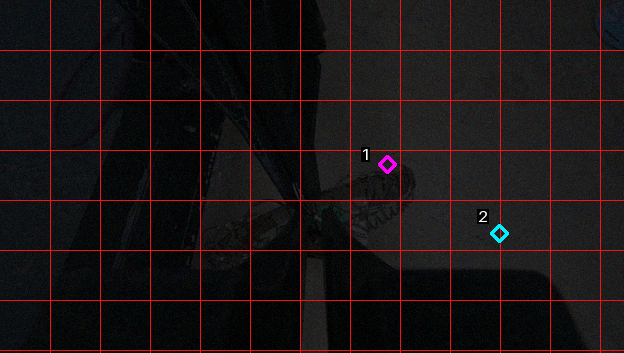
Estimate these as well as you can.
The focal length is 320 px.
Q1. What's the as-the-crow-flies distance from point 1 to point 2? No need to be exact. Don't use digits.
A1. twelve centimetres

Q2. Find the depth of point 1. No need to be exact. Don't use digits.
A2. thirty-three centimetres

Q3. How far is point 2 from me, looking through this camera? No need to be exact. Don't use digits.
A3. thirty centimetres

